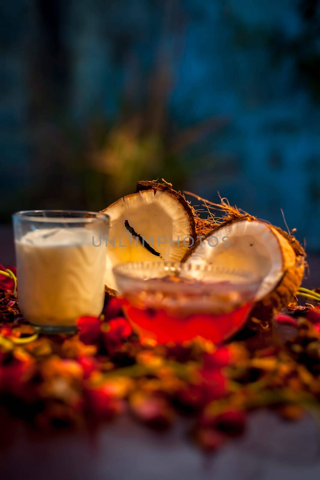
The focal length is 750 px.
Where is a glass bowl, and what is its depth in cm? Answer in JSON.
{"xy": [185, 300], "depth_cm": 52.0}
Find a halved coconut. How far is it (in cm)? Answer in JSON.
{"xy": [255, 259], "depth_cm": 64.1}
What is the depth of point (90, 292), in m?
0.583
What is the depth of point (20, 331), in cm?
57.2
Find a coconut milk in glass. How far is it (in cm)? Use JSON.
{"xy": [60, 266], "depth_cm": 56.9}
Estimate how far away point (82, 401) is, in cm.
45.2
